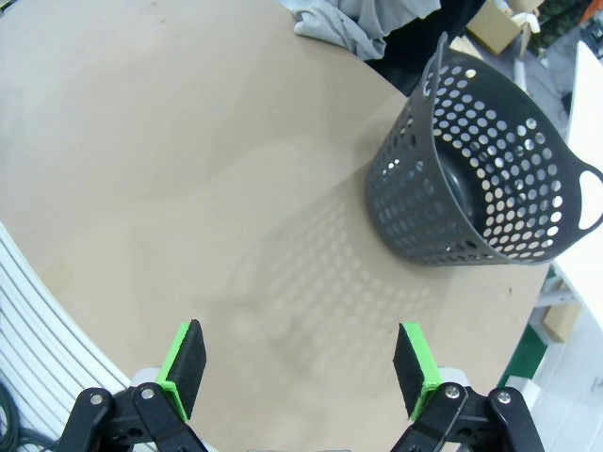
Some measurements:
**Which object has the greater depth, the basket at column 471, row 179 or the spot at pixel column 589, row 241?**
spot at pixel column 589, row 241

**Depth to the pants at column 340, row 24, please. (in m) A rough figure will do. Number only.**
0.49

**quick q: the spot at pixel column 61, row 371 farther from cam than the spot at pixel column 406, row 80?**
no

